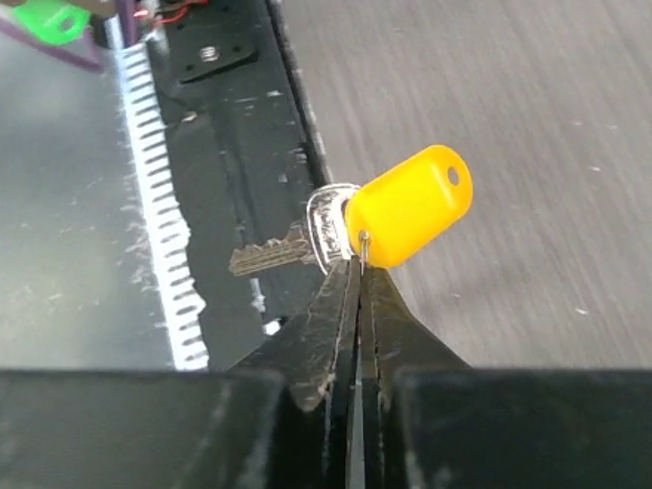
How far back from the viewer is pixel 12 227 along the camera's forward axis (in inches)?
18.38

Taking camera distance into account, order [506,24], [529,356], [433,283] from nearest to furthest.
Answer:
[529,356] < [433,283] < [506,24]

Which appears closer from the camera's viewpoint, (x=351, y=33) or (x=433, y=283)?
(x=433, y=283)

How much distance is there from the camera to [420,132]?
0.401 meters

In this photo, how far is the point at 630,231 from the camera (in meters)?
0.351

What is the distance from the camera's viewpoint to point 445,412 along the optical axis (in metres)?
0.033

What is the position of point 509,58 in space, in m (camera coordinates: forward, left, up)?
(0.395, -0.130, 0.132)

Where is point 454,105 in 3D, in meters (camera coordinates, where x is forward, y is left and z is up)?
(0.398, -0.090, 0.098)

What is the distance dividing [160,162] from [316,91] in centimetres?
12.9

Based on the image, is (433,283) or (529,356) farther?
(433,283)

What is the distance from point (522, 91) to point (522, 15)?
0.198 feet

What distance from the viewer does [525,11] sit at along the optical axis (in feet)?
1.312

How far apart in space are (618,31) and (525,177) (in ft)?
0.410

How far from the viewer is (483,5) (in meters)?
0.409

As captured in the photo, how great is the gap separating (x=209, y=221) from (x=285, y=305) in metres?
0.084

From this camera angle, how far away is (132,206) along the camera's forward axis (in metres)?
0.443

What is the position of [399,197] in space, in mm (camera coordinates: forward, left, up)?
(143, -18, 12)

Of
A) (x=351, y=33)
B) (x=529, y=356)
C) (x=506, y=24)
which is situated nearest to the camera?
(x=529, y=356)

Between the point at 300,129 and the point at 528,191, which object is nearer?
the point at 528,191

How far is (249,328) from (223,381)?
37.1 centimetres

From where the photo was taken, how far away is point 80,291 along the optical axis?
1.440ft

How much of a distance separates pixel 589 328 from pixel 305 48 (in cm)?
28.4

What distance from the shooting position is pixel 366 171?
40.5 centimetres
